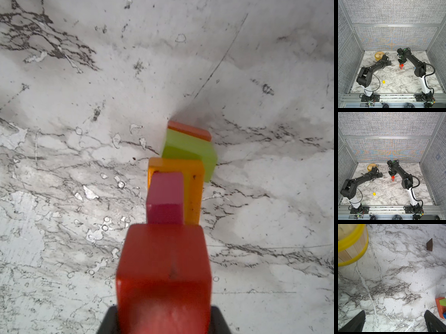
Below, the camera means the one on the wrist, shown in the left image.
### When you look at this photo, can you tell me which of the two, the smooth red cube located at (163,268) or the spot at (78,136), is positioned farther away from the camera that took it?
spot at (78,136)

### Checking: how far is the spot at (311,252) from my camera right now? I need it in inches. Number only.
8.5

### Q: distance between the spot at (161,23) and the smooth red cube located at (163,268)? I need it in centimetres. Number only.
13.7

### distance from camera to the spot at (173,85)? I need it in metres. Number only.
0.171

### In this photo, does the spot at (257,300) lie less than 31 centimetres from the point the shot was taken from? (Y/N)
Y

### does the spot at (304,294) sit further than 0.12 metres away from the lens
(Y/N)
Y

